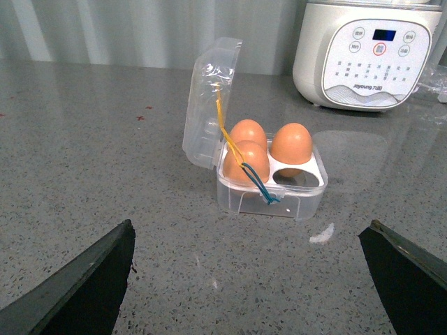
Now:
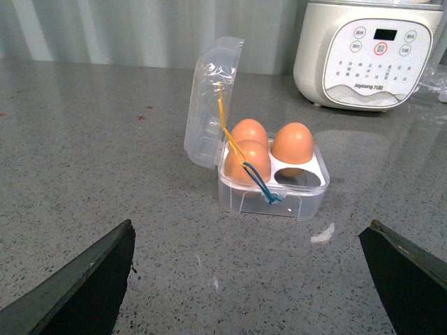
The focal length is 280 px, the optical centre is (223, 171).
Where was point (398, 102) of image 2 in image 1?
[397, 102]
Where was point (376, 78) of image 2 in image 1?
[375, 78]
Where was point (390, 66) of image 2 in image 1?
[389, 67]
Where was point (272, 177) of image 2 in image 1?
[271, 178]
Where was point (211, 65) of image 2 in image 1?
[209, 65]
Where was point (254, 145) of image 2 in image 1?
[253, 146]
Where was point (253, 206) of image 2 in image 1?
[251, 206]
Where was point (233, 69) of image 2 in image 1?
[231, 70]
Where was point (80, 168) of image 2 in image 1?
[79, 169]
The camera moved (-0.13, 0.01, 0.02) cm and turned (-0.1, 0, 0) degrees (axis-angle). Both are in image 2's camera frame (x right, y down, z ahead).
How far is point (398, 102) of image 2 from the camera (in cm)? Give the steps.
Match in image 1: (397, 102)
Lens distortion: small
With the camera's turn undone = (397, 102) rotated by (0.1, 0, 0) degrees = (397, 101)
Shift in x = 397 - 398 = -1 px, too small to triangulate
Depth by eye: about 45.1 cm
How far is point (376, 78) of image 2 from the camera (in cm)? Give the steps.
Match in image 1: (375, 78)
Lens distortion: small
With the camera's turn undone = (375, 78) rotated by (0.1, 0, 0) degrees = (375, 77)
Shift in x = 375 - 376 = -1 px, too small to triangulate
Depth by eye: about 43.4 cm
